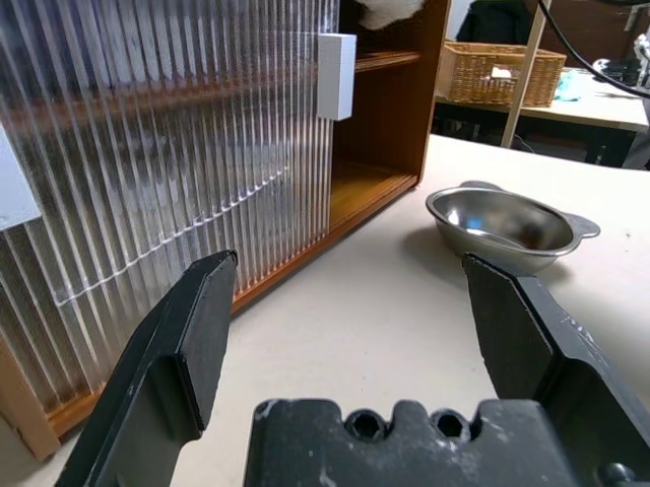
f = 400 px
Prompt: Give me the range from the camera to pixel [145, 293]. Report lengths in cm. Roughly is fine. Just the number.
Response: 23

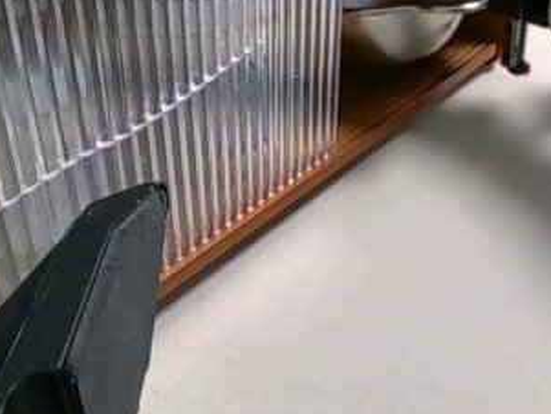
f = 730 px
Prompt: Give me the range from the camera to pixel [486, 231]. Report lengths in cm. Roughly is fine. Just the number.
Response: 36

